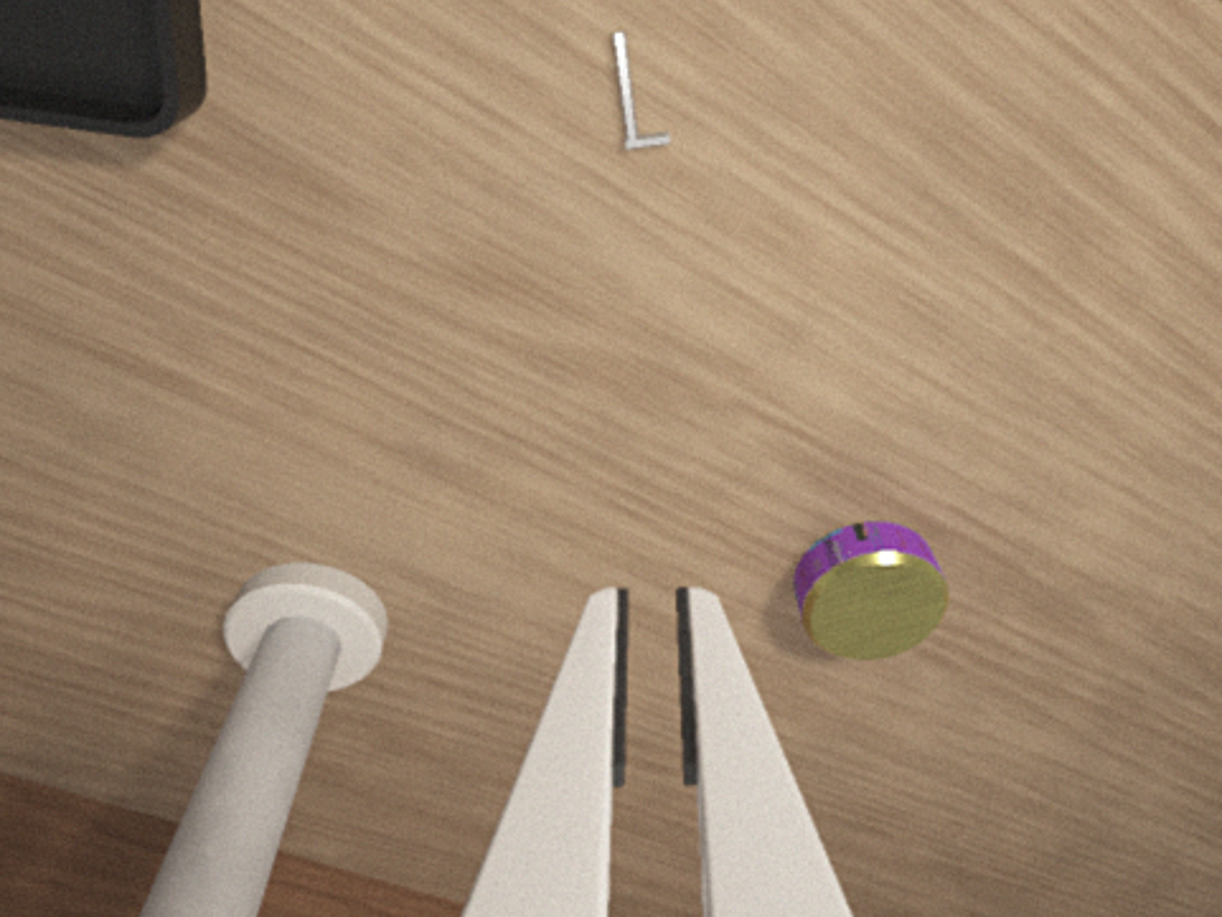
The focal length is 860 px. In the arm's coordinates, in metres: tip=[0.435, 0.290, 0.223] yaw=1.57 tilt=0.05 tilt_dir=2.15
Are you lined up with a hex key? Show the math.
Hex key: at (628, 100)
Going straight down, the gripper lands at: (619, 107)
Error right in the image ≈ 0.004 m
Error up in the image ≈ 0.004 m
Image right, in the arm's axes = (cos(yaw), sin(yaw)) = (cos(1.57), sin(1.57)) = (0.001, 1.000)
Image up, in the arm's axes = (-sin(yaw), cos(yaw)) = (-1.000, 0.001)
Move = error right × image right + error up × image up = 0.004 × (0.001, 1.000) + 0.004 × (-1.000, 0.001) = (-0.004, 0.004) m
Goal = tip + move = (0.435, 0.290) + (-0.004, 0.004) = (0.431, 0.294) m
Length of the move = √((-0.004)² + 0.004²) = 0.006 m
Lined up (within 0.02 m)? 0.006 < 0.02, so yes
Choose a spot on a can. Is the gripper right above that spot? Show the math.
Can: at (870, 590)
Going straight down, the gripper lands at: (619, 107)
Error right in the image ≈ 0.134 m
Error up in the image ≈ -0.260 m
Image right, in the arm's axes = (cos(yaw), sin(yaw)) = (cos(1.57), sin(1.57)) = (0.001, 1.000)
Image up, in the arm's axes = (-sin(yaw), cos(yaw)) = (-1.000, 0.001)
Move = error right × image right + error up × image up = 0.134 × (0.001, 1.000) + (-0.260) × (-1.000, 0.001) = (0.260, 0.134) m
Goal = tip + move = (0.435, 0.290) + (0.260, 0.134) = (0.695, 0.424) m
Length of the move = √(0.260² + 0.134²) = 0.292 m
Lined up (within 0.02 m)? 0.292 ≥ 0.02, so no
